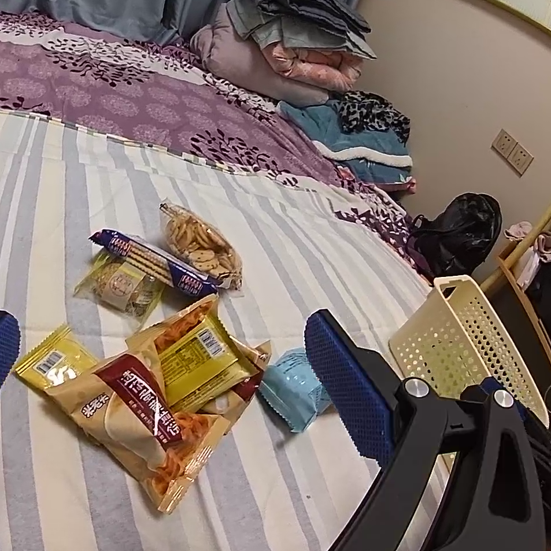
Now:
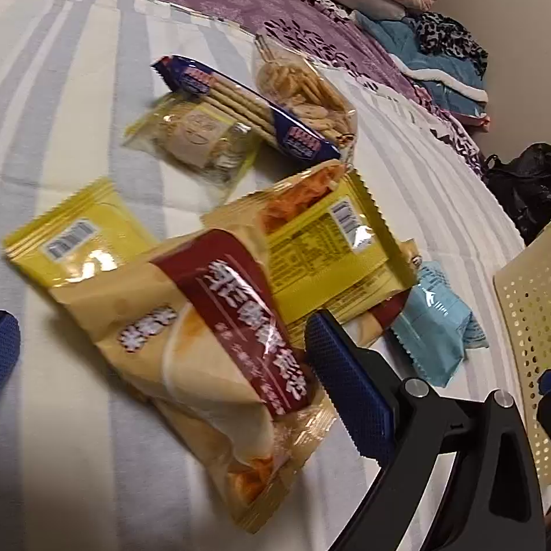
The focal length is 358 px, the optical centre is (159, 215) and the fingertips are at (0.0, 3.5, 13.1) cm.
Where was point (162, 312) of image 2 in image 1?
[102, 397]
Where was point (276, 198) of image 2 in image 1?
[169, 327]
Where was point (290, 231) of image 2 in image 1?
[174, 349]
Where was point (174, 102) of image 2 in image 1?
[104, 264]
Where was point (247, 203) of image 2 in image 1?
[152, 330]
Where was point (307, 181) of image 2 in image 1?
[186, 317]
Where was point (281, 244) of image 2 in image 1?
[169, 357]
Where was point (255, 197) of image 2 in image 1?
[157, 326]
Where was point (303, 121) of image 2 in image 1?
[195, 265]
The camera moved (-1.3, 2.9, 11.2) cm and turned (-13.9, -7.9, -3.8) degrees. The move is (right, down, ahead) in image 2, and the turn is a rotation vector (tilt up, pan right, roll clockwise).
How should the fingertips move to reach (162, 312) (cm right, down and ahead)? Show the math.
Same point in image 1: (102, 397)
Lens distortion: too large to triangulate
Estimated depth ≈ 10.4 cm
Right of the camera = (x - centre x) · depth / focal length = (162 - 159) · 10.4 / 358 = 0.1 cm
Down from the camera = (y - centre y) · depth / focal length = (312 - 215) · 10.4 / 358 = 2.8 cm
Offset = (right, down, depth) - fingertips = (0.1, 2.8, 10.4) - (0.0, 3.5, 13.1) = (0.1, -0.7, -2.7) cm
Is that point where the fingertips would close? maybe
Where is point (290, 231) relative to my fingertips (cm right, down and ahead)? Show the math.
Same point in image 1: (174, 349)
Lens distortion: too large to triangulate
Estimated depth ≈ 13.9 cm
Right of the camera ≈ 5.4 cm
Down from the camera ≈ 0.6 cm
Offset = (right, down, depth) - fingertips = (5.4, 0.6, 13.9) - (0.0, 3.5, 13.1) = (5.4, -2.9, 0.8) cm
Is that point where the fingertips would close? no
